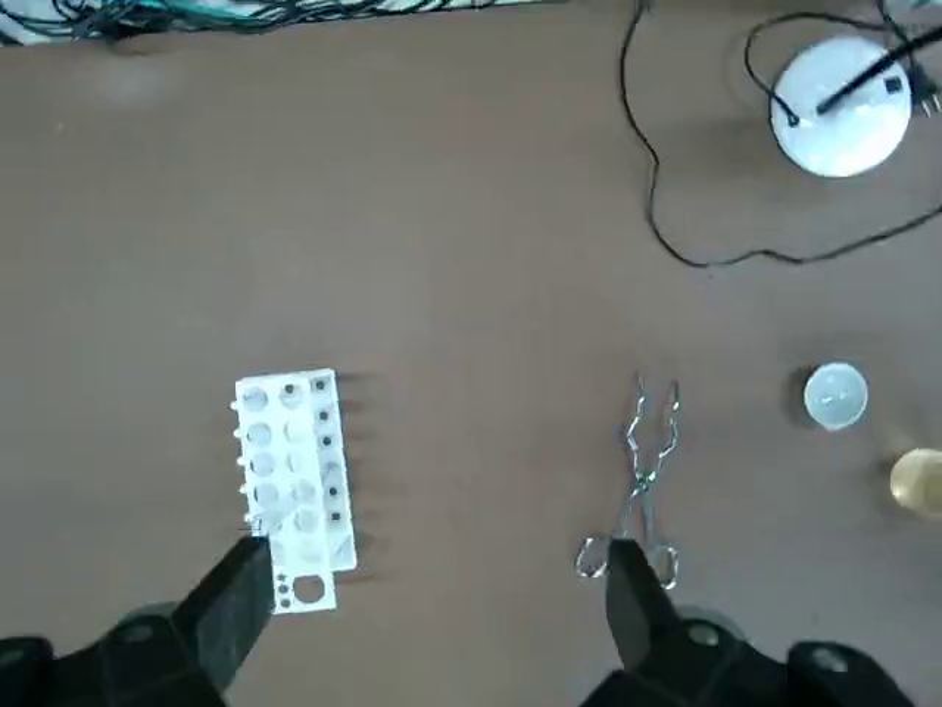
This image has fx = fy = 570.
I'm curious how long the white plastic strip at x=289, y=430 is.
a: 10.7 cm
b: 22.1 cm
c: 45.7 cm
b
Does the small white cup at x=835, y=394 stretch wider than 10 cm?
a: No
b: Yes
a
